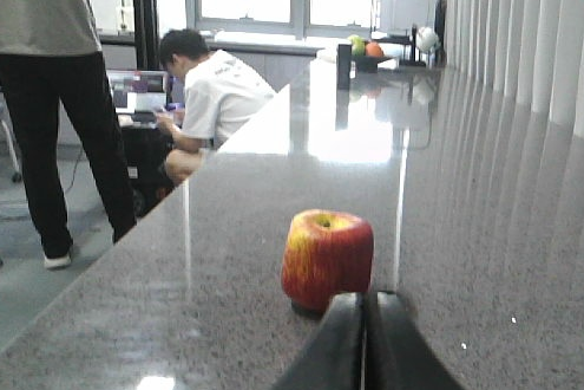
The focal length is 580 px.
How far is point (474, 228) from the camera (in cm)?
62.0
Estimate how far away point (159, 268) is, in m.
0.483
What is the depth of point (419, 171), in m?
0.852
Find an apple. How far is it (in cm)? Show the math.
Pixel: (327, 260)
Opposite edges: (320, 314), (333, 212)
Size in the image = √((333 - 320)² + (314 - 212)²) = 103 px
Physical size ≈ 7.6 cm
Distance = focal length × physical size / size in the image = 580 × 7.6 / 103 = 42.8 cm
